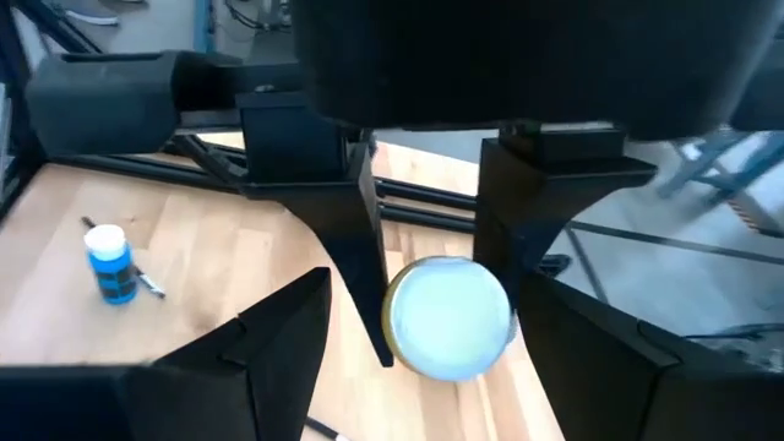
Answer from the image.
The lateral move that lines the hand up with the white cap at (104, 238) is 26.9 centimetres left.
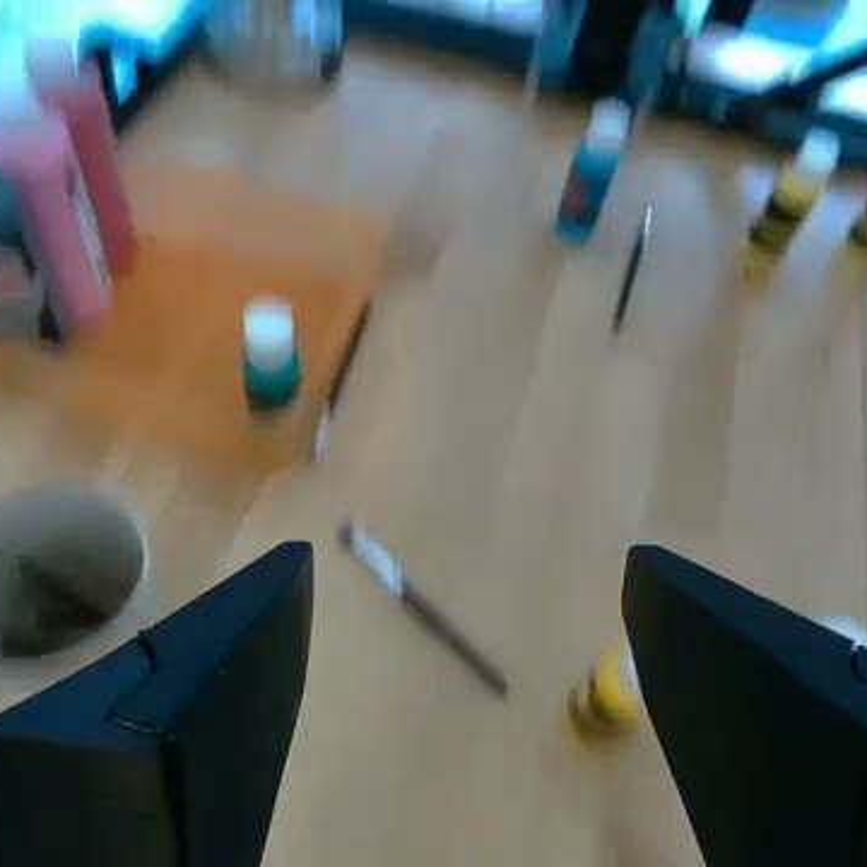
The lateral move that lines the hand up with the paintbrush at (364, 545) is 2.9 centimetres left.
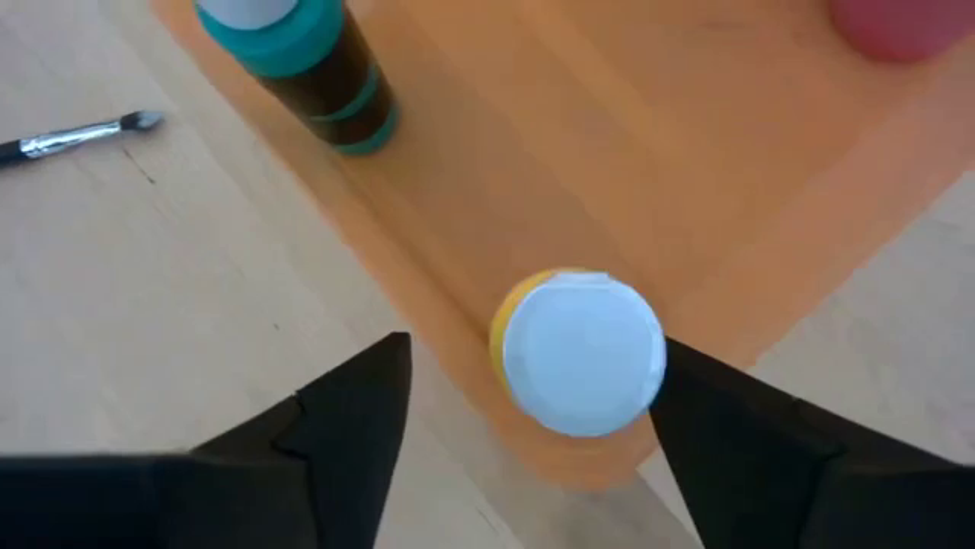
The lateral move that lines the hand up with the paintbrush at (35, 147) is 19.0 centimetres left.
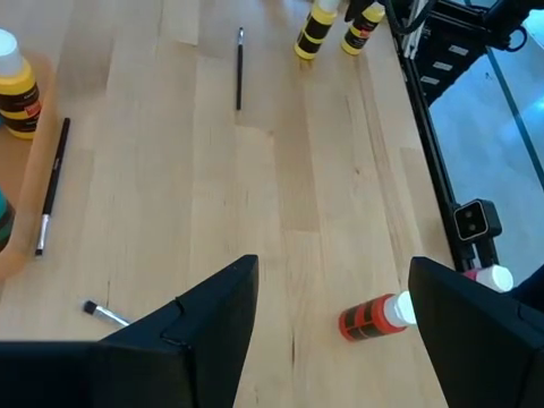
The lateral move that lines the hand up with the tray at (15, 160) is 26.6 centimetres left.
